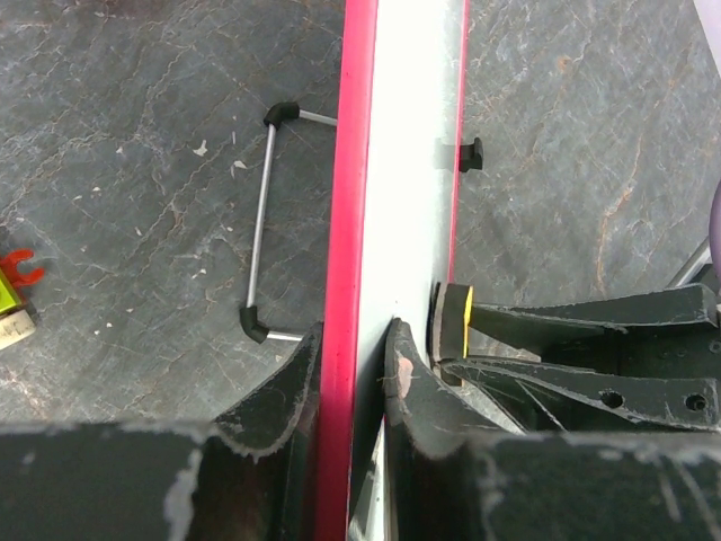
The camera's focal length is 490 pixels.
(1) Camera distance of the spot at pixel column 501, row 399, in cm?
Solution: around 26.6 centimeters
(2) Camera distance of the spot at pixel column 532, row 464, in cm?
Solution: around 3.7 centimeters
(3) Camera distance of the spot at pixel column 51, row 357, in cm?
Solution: around 26.1 centimeters
